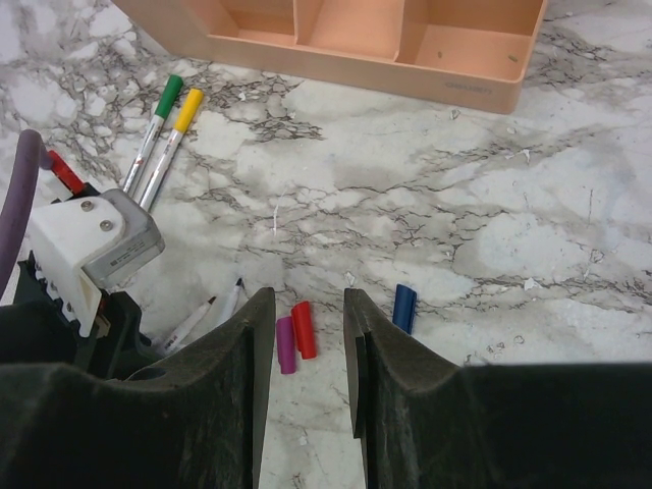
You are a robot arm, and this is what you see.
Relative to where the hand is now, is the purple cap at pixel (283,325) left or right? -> left
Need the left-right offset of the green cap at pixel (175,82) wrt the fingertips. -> Best guess: 13.1 cm to the left.
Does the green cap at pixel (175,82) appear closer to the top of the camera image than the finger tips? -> Yes.
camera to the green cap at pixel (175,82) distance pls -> Looks like 37.1 cm.
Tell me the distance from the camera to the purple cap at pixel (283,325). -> About 30.1 cm.
